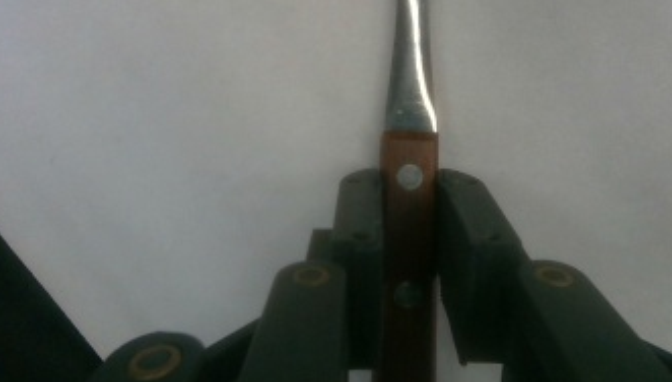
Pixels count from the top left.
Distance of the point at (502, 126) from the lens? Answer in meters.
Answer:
around 0.106 meters
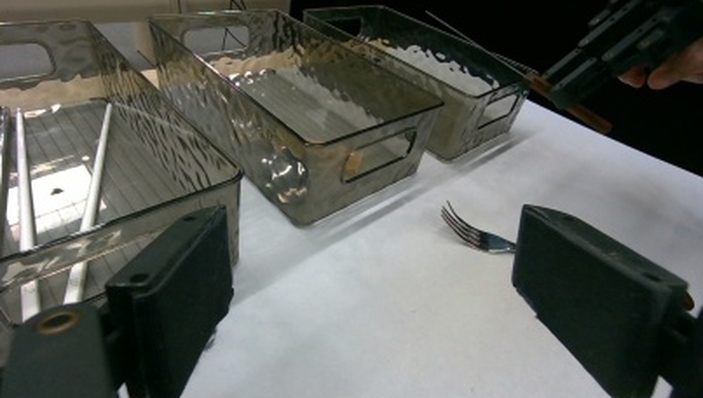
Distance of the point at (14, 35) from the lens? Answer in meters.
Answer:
around 0.296 meters
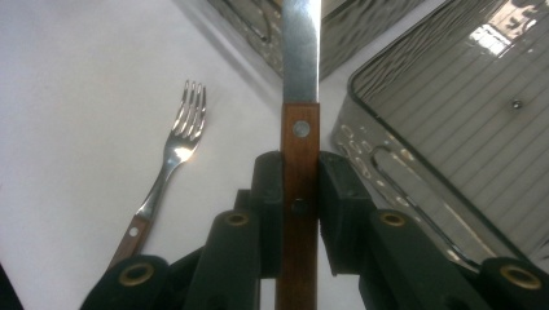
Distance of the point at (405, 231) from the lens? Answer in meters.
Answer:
around 0.063 meters
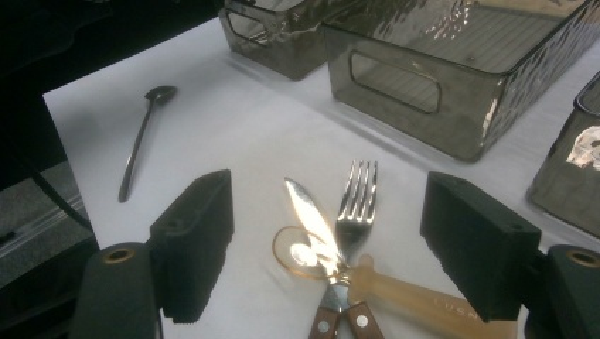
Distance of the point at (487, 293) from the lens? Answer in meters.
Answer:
around 0.073 meters
